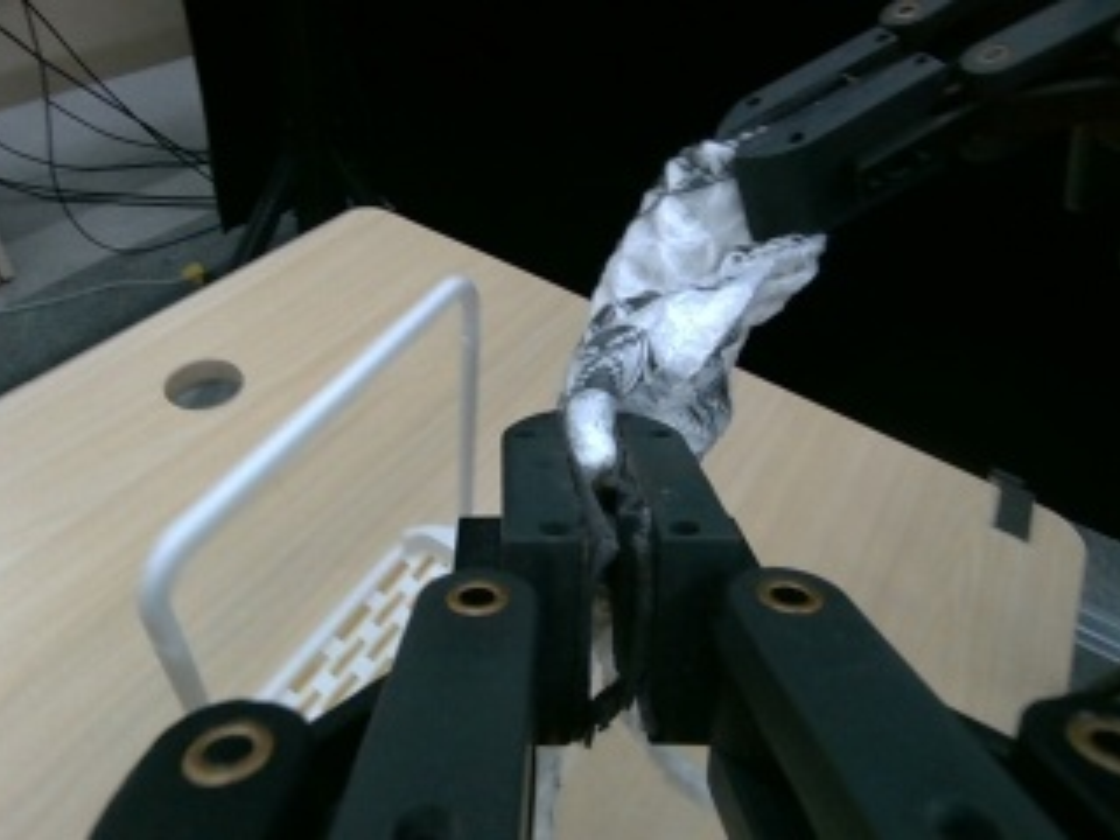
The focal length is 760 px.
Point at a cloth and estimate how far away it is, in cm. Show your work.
Pixel: (691, 285)
Endpoints: (602, 277), (736, 353)
Apparent span = sqrt((736 - 602)**2 + (353 - 277)**2) = 154 px
Physical span ~ 3.2 cm
Depth = focal length * physical span / apparent span = 760 * 3.2 / 154 = 15.8 cm
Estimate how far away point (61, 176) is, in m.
1.81
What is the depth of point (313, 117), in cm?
135.5
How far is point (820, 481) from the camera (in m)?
0.48
